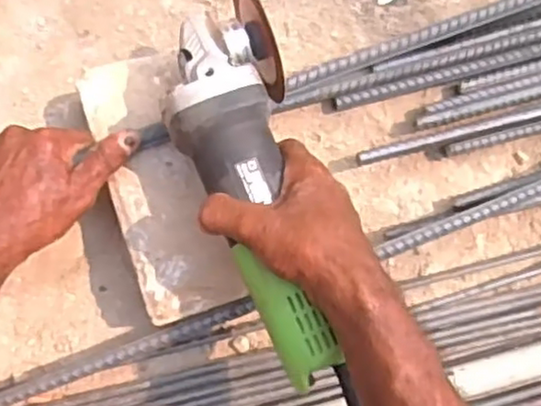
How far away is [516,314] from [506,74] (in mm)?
228

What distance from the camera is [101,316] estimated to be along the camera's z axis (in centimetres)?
61.4

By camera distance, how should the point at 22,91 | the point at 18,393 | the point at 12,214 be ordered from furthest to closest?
the point at 22,91
the point at 18,393
the point at 12,214

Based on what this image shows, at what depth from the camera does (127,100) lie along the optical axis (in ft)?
1.819

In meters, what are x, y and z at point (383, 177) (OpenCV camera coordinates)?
(0.109, -0.024, 0.657)

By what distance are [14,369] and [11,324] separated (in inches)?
1.53

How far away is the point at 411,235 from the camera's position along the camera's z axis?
0.583 metres

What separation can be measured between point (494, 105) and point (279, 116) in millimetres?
205

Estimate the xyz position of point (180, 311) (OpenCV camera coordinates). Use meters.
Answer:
(-0.070, 0.085, 0.542)

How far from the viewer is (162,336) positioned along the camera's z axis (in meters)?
0.561

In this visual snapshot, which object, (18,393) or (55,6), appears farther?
(55,6)

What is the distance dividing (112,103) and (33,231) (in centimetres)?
12.9

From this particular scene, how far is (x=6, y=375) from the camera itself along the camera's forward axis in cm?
59.6

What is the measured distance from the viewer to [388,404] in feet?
1.209

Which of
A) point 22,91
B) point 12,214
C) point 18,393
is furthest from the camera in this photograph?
point 22,91

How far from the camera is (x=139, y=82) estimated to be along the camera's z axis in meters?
0.558

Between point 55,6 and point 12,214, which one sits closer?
point 12,214

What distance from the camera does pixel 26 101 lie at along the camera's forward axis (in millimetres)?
618

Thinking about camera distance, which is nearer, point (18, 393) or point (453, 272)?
point (18, 393)

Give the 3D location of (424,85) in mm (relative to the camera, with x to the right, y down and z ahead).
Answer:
(146, -110, 641)

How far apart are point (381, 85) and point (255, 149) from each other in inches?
8.58

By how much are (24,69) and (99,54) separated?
0.217 ft

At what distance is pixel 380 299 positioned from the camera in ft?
1.262
